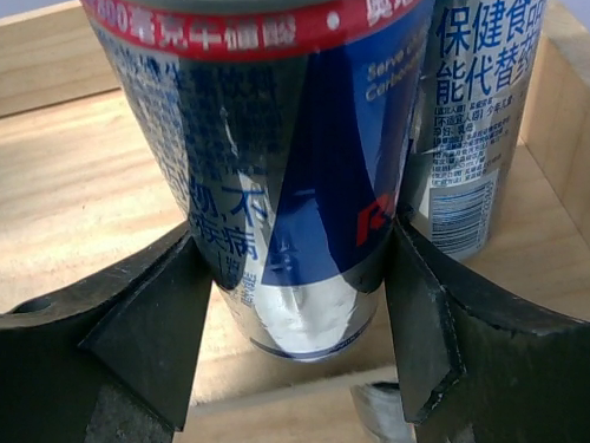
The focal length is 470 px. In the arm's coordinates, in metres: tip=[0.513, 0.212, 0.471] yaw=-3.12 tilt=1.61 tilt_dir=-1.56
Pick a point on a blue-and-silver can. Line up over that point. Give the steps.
Blue-and-silver can: pixel (270, 122)
Spot straight below the gripper: (370, 406)
Gap right in the image ≈ 0.014 m, after correcting for the viewing angle (in raw pixels, the point is left of the landing spot)
Gap up in the image ≈ -0.035 m, after correcting for the viewing angle (in raw pixels, the point is above the landing spot)
Image right, in the arm's axes = (cos(yaw), sin(yaw)) = (cos(-3.12), sin(-3.12)) = (-1.000, -0.022)
Image up, in the arm's axes = (-sin(yaw), cos(yaw)) = (0.022, -1.000)
Move = gap right · image right + gap up · image up = 0.014 · (-1.000, -0.022) + (-0.035) · (0.022, -1.000) = (-0.015, 0.035) m
Goal = tip + move = (0.513, 0.212) + (-0.015, 0.035) = (0.498, 0.247) m
Distance to move = √((-0.015)² + 0.035²) = 0.038 m
Lined up before the move (within 0.02 m)? 0.038 ≥ 0.02, so no
